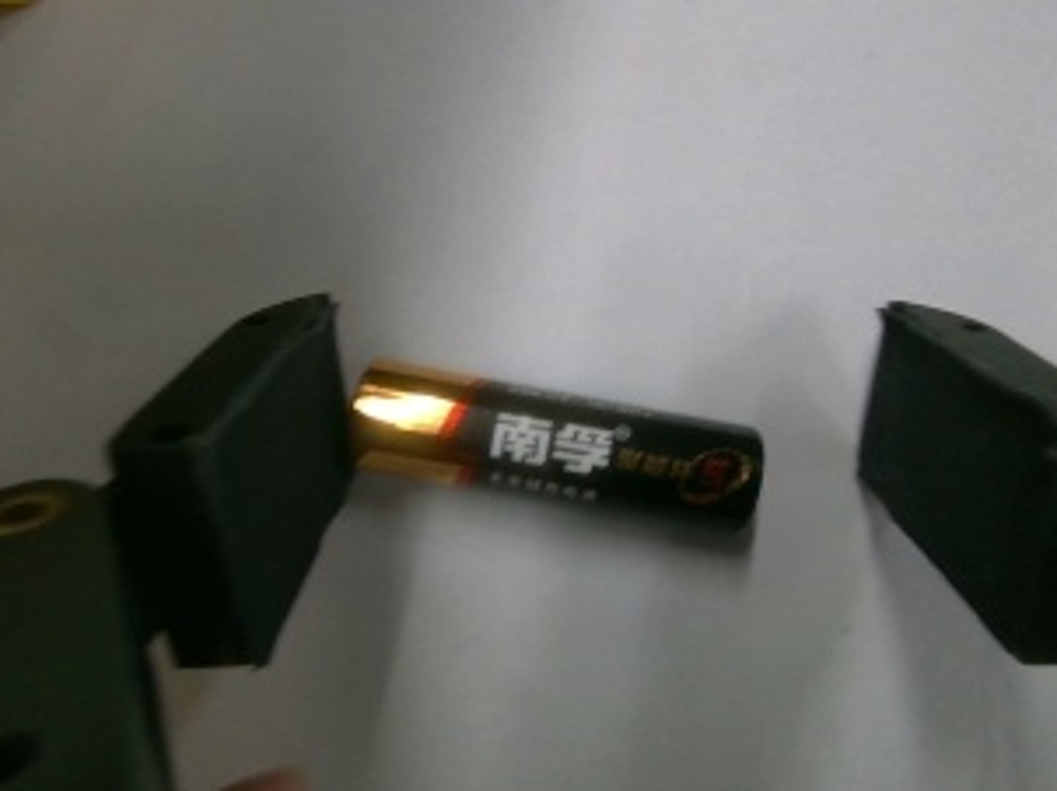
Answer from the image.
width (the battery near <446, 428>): 12 mm
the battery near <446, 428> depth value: 91 mm
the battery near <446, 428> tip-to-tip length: 49 mm
